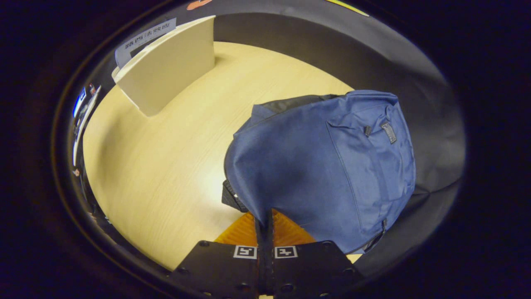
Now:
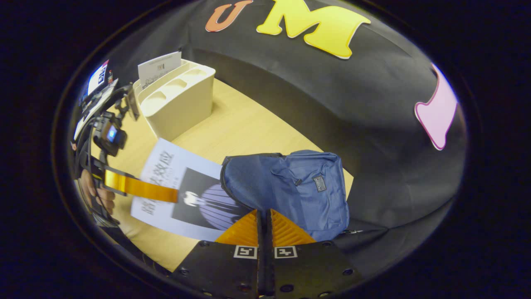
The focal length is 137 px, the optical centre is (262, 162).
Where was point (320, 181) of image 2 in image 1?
[388, 129]
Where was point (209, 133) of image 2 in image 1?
[219, 84]
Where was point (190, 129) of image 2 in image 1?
[190, 86]
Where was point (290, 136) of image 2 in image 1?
[327, 79]
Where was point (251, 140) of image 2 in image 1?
[282, 85]
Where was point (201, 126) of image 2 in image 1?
[205, 79]
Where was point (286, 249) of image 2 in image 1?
on the gripper
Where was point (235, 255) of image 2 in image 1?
on the gripper
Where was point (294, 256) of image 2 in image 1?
on the gripper
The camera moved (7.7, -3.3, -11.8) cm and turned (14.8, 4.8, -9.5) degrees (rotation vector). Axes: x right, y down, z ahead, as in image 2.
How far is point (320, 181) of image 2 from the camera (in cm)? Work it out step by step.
In image 1: (388, 129)
Lens distortion: too large to triangulate
Estimated depth ≈ 31.2 cm
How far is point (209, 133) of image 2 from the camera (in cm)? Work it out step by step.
In image 1: (219, 84)
Lens distortion: too large to triangulate
Estimated depth ≈ 38.0 cm
